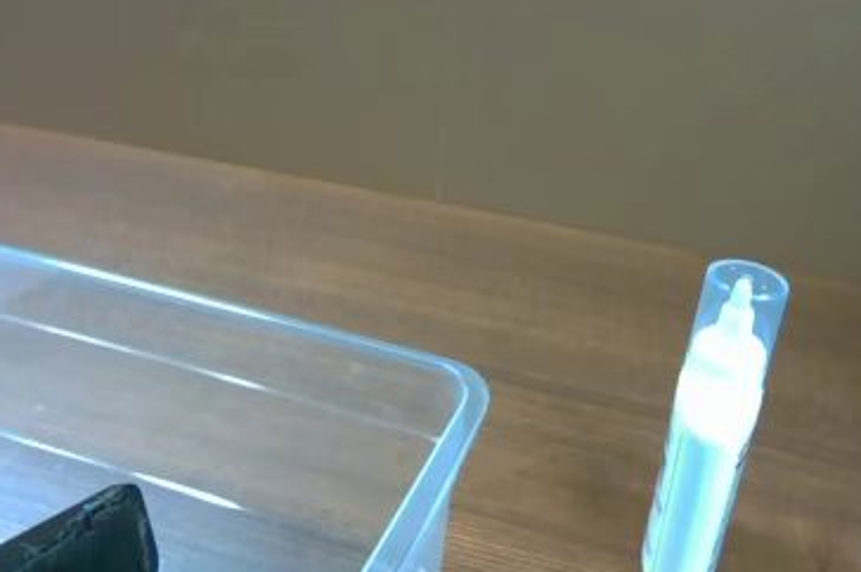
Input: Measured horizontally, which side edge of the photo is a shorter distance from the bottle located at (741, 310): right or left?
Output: Right
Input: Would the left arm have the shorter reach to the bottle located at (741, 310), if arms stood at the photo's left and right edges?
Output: No
